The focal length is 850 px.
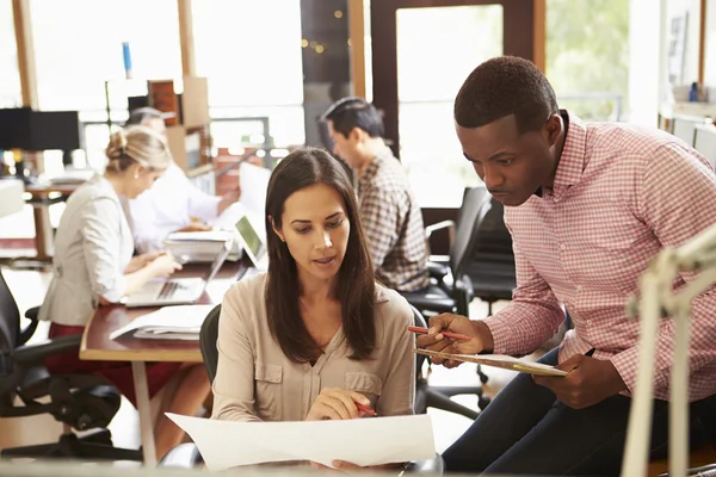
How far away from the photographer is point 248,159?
679cm

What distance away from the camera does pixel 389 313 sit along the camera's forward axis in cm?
181

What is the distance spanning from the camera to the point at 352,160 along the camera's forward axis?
3.63 m

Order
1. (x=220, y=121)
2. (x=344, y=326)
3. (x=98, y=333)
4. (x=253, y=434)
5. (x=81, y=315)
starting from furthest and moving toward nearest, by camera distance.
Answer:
(x=220, y=121) → (x=81, y=315) → (x=98, y=333) → (x=344, y=326) → (x=253, y=434)

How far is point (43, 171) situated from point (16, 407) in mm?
4511

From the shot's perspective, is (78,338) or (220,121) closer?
(78,338)

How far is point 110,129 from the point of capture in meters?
6.19

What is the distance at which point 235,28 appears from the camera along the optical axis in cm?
665

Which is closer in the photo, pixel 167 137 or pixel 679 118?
pixel 679 118

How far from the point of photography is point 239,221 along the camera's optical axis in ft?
8.99

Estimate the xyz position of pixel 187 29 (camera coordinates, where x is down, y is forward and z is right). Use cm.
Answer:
(-165, 672, -134)

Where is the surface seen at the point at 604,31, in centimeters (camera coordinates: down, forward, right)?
(-144, 592, 171)

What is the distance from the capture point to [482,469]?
1.71 meters

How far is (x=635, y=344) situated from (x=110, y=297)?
178cm

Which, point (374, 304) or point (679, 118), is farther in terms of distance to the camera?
point (679, 118)

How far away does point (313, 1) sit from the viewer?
249 inches

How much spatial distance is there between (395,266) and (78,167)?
4136 millimetres

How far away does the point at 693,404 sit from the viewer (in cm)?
153

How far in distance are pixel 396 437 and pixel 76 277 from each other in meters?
1.94

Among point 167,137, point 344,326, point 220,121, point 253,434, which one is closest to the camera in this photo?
point 253,434

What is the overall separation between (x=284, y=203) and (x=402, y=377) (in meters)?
0.44

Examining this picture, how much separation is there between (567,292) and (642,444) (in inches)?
50.3

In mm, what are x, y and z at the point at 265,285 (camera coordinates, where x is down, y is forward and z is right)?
(101, 1821, -198)
